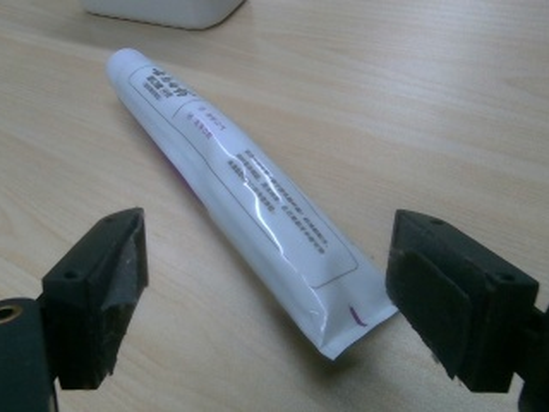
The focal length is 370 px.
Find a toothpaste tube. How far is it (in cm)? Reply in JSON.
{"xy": [246, 184], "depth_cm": 13.8}
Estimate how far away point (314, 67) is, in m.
0.222
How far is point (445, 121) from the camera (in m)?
0.182
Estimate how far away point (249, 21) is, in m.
0.265
